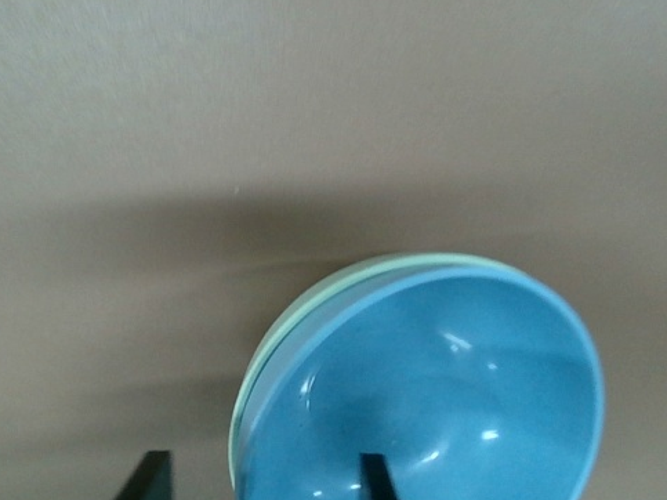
Which is the more faraway one, the spot at 450,82 or the spot at 4,206? Answer in JSON. -> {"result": "spot at 450,82"}
From this vantage point, how far off is the small pale mint-green bowl at pixel 267,362? [cm] Answer in JSON. -> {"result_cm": 16.9}
Between the spot at 524,152 and the spot at 195,62, which is further from where the shot was taken? Answer in JSON. -> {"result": "spot at 524,152"}
If I drew a straight line from the spot at 450,82 to the small pale mint-green bowl at pixel 267,362, how long would it be? [cm] Answer in JSON. -> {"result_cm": 13.3}
how about the spot at 510,375, is it farther than 30 cm from the camera
Answer in JSON. -> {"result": false}
What's the distance to the spot at 307,394 from the camera position? [cm] Answer in JSON. -> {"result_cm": 21.3}
What's the camera's distance to the spot at 354,44? [cm] Answer in JSON. -> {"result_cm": 20.8}
How distant is the spot at 510,375 from the spot at 195,62? [cm] Answer in JSON. -> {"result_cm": 16.8}
